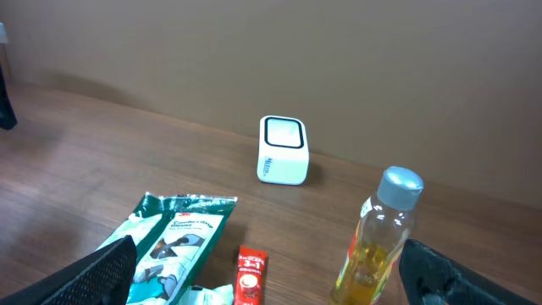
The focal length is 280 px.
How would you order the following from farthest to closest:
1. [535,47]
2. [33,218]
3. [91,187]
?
[535,47]
[91,187]
[33,218]

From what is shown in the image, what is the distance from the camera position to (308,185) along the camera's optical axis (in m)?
0.505

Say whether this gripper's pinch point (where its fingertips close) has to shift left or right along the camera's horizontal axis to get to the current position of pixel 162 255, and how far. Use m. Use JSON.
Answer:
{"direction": "left", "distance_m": 0.103}

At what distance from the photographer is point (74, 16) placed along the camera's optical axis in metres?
0.699

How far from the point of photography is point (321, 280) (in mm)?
313

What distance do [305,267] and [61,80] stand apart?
87.9cm

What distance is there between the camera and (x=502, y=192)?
55.8 cm

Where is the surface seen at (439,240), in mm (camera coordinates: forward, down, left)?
(410, 133, -259)

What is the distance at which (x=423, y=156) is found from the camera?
1.901 feet

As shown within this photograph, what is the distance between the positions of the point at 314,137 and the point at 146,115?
431mm

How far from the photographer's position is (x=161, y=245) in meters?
0.284

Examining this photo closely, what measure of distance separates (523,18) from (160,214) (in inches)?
25.08

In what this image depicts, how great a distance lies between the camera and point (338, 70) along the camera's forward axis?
56.4 cm

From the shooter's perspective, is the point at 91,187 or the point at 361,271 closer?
the point at 361,271

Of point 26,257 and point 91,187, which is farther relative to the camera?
point 91,187

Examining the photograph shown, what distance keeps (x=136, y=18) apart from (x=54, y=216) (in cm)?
50.5

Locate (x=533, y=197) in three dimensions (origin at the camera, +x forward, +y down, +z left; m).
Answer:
(0.545, 0.092, -0.530)

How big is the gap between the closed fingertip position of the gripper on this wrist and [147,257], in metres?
0.223

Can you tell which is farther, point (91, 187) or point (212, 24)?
point (212, 24)

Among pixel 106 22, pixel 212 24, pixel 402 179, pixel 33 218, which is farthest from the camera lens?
pixel 106 22

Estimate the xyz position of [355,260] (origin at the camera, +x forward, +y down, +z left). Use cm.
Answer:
(24.3, 9.7, -7.7)

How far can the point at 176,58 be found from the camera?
0.661m

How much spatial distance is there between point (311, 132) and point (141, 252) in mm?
447

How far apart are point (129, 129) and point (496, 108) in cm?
74.7

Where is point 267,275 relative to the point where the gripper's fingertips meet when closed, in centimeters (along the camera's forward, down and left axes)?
(21.5, 10.6, 0.1)

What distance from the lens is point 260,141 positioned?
495 mm

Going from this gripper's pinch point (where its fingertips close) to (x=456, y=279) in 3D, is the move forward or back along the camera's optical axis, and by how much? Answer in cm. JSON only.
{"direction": "back", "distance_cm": 2.7}
